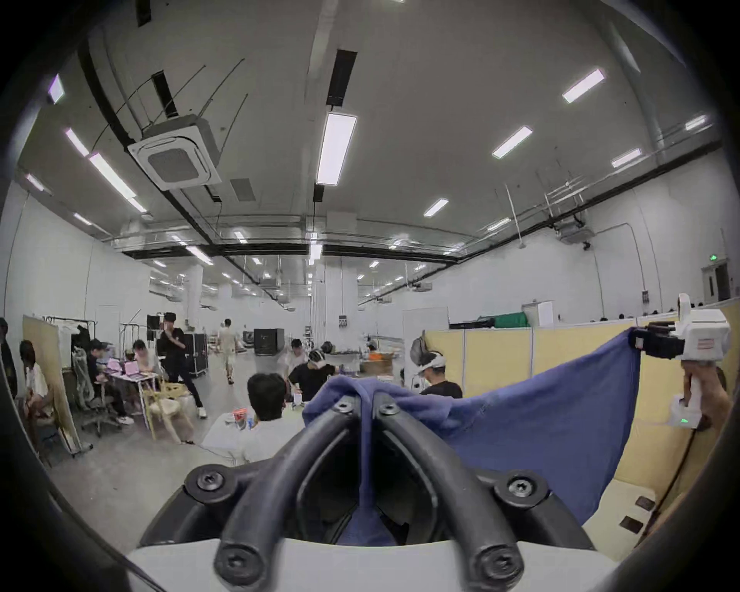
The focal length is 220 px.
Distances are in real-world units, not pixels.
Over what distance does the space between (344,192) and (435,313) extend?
4367 millimetres

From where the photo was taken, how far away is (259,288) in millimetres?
7308

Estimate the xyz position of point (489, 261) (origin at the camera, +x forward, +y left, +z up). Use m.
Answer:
(8.073, -4.885, 1.479)

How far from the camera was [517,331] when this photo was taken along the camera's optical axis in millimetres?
1767

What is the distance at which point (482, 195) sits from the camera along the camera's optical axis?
5830 millimetres

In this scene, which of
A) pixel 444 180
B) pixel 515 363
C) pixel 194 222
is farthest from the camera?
pixel 444 180

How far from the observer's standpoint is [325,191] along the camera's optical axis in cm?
572.5

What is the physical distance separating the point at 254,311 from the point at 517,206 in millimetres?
9912

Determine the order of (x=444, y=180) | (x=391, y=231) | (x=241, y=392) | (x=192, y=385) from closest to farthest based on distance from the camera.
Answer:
(x=192, y=385), (x=241, y=392), (x=444, y=180), (x=391, y=231)

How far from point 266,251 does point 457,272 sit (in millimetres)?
7615

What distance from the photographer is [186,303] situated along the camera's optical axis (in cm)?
580.3

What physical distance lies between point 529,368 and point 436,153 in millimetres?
4822

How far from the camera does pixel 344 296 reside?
665.2 cm

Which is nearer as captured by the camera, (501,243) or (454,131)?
(454,131)

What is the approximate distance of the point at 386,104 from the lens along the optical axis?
300.1 cm

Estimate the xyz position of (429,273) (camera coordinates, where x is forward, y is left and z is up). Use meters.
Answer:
(8.850, -2.437, 0.985)

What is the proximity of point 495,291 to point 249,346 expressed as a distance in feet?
31.356

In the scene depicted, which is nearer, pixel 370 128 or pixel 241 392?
pixel 370 128

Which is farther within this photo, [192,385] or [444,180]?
[444,180]

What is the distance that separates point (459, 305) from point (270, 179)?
27.894 ft

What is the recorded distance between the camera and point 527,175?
14.831 ft

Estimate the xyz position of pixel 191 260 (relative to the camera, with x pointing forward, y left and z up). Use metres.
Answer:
(6.014, 6.328, 1.304)

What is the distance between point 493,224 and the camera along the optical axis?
748.6 cm
